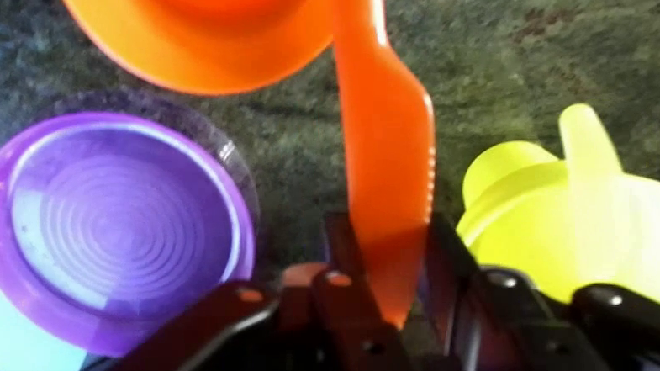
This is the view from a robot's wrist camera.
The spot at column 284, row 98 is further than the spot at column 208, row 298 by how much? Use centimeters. 26.0 cm
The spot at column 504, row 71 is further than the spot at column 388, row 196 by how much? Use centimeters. 21.8 cm
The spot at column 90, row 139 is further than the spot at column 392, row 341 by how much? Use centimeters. 27.9 cm
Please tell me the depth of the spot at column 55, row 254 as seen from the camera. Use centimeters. 41.8 cm
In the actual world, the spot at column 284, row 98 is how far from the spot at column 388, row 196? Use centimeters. 23.0 cm
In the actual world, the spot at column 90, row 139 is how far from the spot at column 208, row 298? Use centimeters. 29.6 cm
